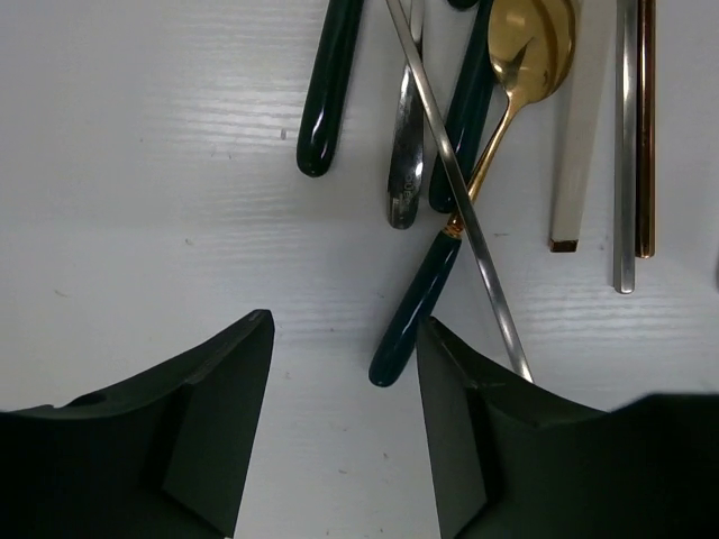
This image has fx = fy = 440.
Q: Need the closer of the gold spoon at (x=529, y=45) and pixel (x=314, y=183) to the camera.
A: The gold spoon at (x=529, y=45)
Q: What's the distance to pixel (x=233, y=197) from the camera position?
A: Roughly 18.9 cm
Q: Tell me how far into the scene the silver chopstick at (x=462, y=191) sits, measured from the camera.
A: Roughly 17.4 cm
